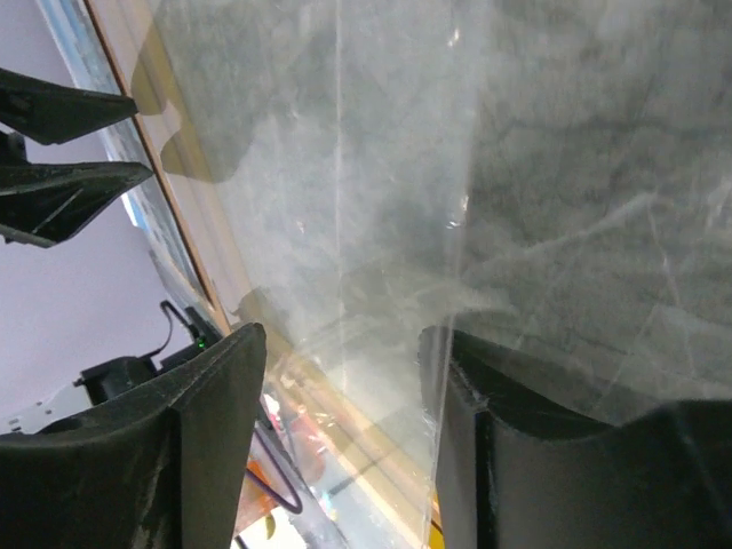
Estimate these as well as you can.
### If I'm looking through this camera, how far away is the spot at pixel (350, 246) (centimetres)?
Roughly 17.2 cm

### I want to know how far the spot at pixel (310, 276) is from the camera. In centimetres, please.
Roughly 22.1 cm

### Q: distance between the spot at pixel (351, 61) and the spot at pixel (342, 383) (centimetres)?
Roughly 16.8 cm

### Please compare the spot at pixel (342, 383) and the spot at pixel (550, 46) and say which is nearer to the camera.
The spot at pixel (550, 46)

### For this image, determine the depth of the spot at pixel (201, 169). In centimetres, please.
Roughly 29.5 cm

